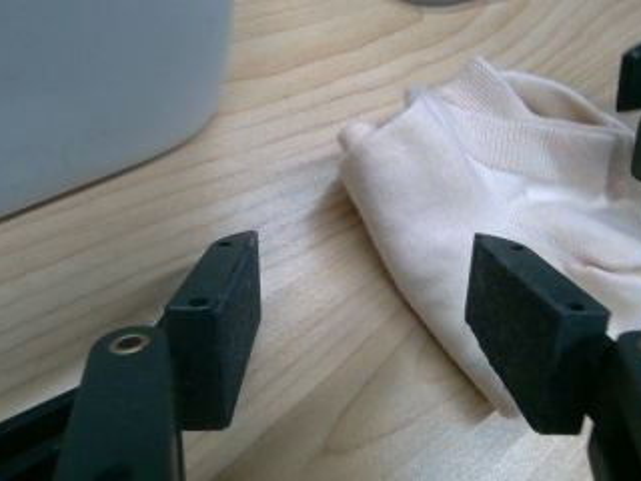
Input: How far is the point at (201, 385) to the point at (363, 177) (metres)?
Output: Around 0.06 metres.
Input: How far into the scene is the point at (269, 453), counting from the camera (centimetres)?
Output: It's roughly 10 centimetres from the lens.
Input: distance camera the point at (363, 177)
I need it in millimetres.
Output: 102 millimetres or so.
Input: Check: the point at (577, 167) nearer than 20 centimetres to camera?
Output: Yes.
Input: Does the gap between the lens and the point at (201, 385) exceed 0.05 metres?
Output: Yes.
